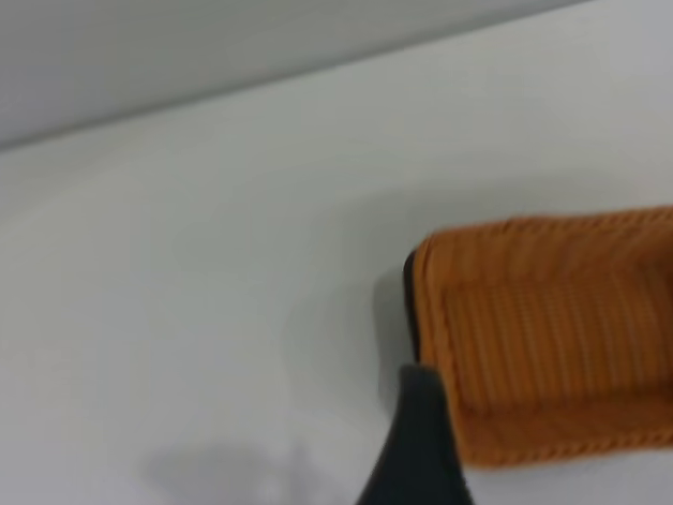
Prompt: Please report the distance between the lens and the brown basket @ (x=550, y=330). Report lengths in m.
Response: 0.613 m.

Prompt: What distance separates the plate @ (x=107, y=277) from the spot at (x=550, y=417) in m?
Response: No plate in this image.

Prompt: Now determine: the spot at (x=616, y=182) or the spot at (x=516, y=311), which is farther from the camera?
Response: The spot at (x=616, y=182).

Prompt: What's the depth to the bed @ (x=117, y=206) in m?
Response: Not in this picture.

